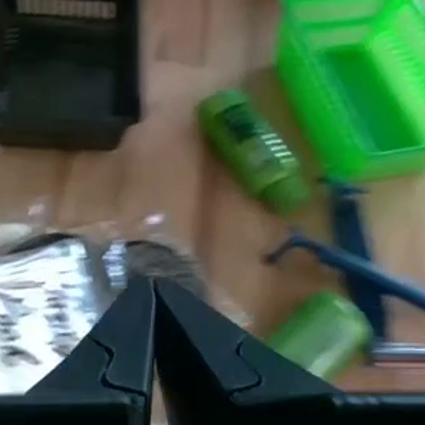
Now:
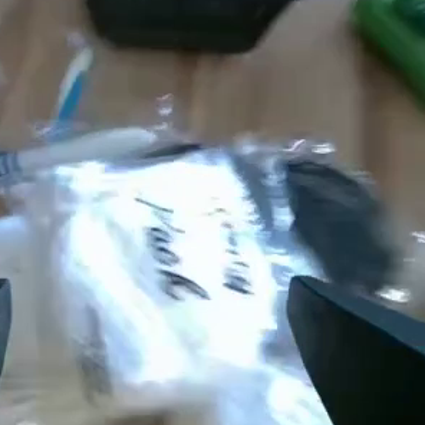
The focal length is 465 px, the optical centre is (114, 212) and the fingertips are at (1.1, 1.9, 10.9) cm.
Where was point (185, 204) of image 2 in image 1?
[32, 293]
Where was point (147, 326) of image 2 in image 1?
out of view
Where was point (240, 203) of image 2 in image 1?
[76, 286]
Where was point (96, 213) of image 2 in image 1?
out of view
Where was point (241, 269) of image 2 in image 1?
[66, 338]
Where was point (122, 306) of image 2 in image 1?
out of view
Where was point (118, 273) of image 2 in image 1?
out of view
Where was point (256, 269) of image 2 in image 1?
[79, 336]
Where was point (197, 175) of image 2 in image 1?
[45, 267]
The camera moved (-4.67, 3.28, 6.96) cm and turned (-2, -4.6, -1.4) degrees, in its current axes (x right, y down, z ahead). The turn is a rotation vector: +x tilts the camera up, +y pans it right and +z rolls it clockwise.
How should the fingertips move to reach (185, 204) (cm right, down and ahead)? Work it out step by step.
In image 1: (32, 293)
Lens distortion: small
Corrected for the turn = (32, 293) rotated by (2, 4.6, 1.4) degrees = (69, 274)
Disparity in x = 69 − 185 = -116 px
Pixels from centre = 69 − 114 = -45 px
Depth = (focal length × move right − pixels from centre × move ahead) ÷ disparity = (465 × (-4.67) − (-45) × 6.96) ÷ (-116) = (-2171.55 − (-313.2)) ÷ (-116) = -1858.35 ÷ (-116) = 16.0 cm
Right of the camera = (x − centre x) × depth ÷ focal length = (185 − 114) × 16.0 ÷ 465 = 2.4 cm
Down from the camera = (y − centre y) × depth ÷ focal length = (204 − 212) × 16.0 ÷ 465 = -0.3 cm
Offset = (right, down, depth) − fingertips = (2.4, -0.3, 16.0) − (1.1, 1.9, 10.9) = (1.3, -2.2, 5.1) cm
Between the fingers? no
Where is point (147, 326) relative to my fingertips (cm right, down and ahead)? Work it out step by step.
In image 1: out of view, so can't triangulate
Estimated depth ≈ 12.6 cm
Right of the camera = (x − centre x) × depth ÷ focal length = (147 − 114) × 12.6 ÷ 465 = 0.9 cm
Down from the camera = (y − centre y) × depth ÷ focal length = (326 − 212) × 12.6 ÷ 465 = 3.1 cm
Offset = (right, down, depth) − fingertips = (0.9, 3.1, 12.6) − (1.1, 1.9, 10.9) = (-0.2, 1.2, 1.7) cm
Between the fingers? maybe
